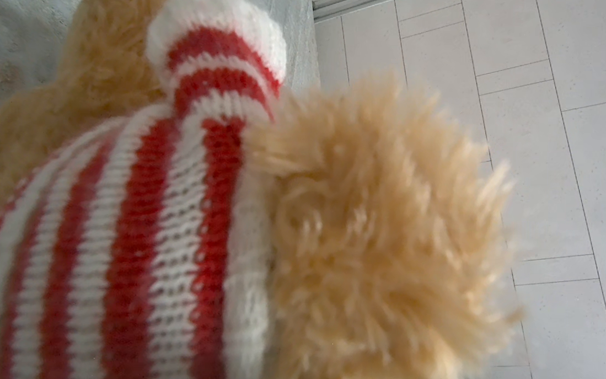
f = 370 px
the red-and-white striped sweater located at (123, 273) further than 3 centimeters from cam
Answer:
Yes.
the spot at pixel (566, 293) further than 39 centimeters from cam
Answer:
Yes.
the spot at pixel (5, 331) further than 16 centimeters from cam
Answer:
No.
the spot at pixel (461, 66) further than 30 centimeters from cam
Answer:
Yes.
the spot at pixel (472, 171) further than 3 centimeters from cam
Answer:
Yes.
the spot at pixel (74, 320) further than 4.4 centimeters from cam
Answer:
Yes.
